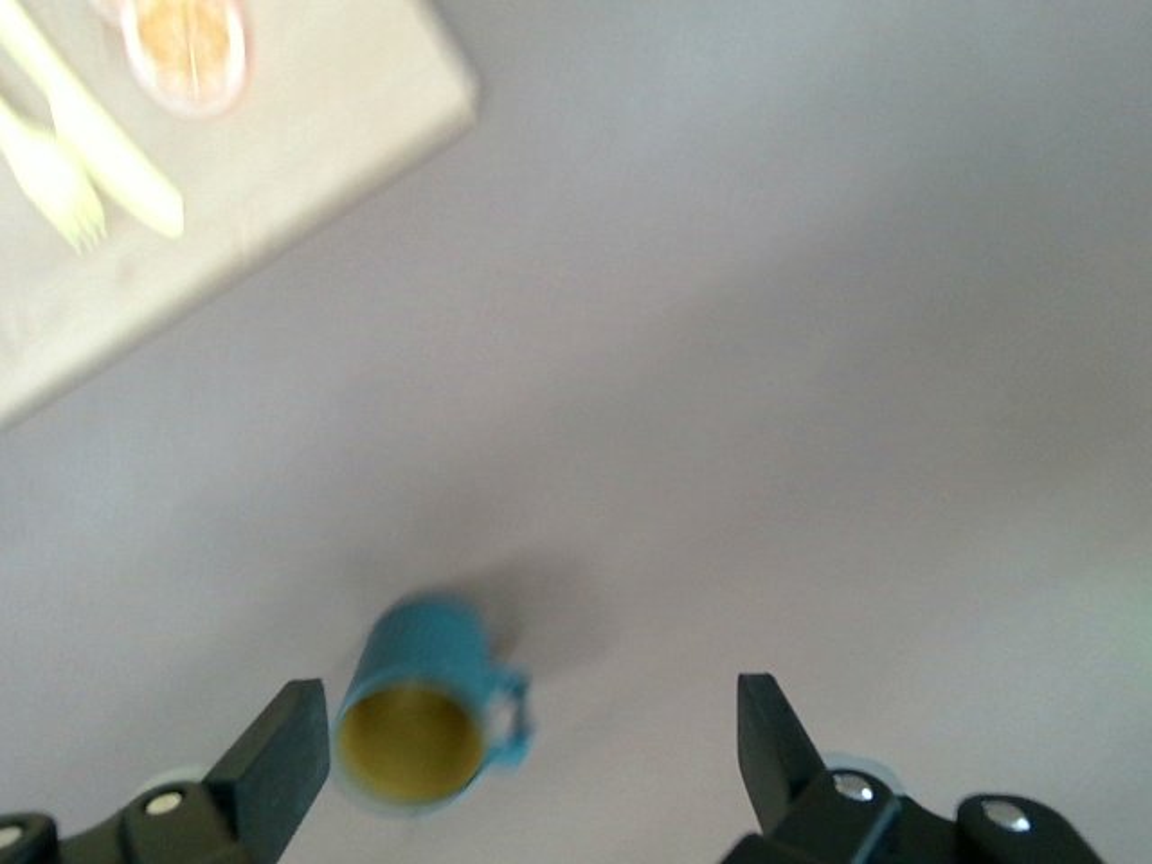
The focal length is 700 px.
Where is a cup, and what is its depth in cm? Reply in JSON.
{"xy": [441, 706], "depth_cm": 42.4}
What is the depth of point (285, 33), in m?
0.350
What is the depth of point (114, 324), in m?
0.377
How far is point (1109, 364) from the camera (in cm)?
45.8
